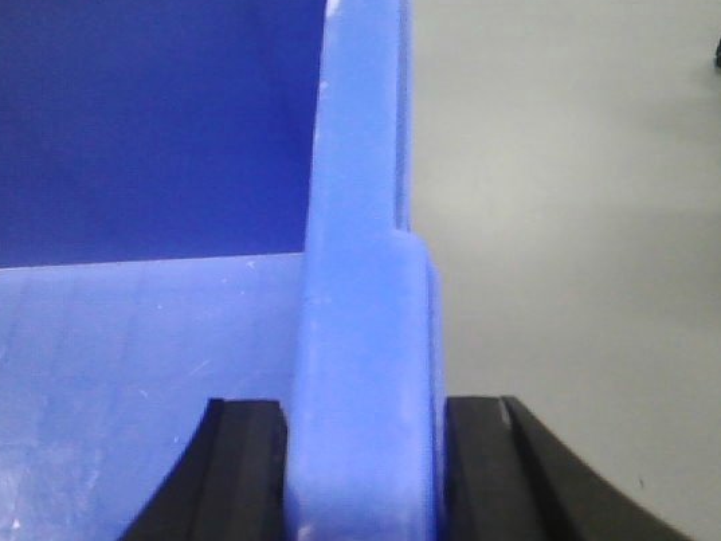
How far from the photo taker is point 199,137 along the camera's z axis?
25.0 cm

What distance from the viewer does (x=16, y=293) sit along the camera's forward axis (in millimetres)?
323

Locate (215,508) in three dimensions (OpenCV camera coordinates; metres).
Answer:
(-0.019, 0.031, 0.087)

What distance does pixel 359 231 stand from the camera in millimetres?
126

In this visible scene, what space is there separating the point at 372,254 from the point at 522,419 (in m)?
0.040

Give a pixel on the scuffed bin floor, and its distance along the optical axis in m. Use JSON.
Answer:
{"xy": [86, 391], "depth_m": 0.304}

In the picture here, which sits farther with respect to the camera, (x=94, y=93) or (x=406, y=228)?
(x=94, y=93)

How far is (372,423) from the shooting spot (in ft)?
0.365

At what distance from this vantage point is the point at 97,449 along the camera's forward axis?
29.0 centimetres

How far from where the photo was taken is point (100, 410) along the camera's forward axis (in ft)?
0.978

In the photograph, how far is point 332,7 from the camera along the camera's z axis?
0.563 ft

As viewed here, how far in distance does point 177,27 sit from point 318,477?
171 mm

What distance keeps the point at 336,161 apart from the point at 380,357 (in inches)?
1.76

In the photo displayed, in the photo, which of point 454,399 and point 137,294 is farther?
point 137,294

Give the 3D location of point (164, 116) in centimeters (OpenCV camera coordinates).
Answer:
(-7.2, -5.7, 24.1)

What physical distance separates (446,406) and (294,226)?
0.771ft

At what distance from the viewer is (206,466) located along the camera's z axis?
0.312 ft

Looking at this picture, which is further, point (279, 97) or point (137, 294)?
point (137, 294)
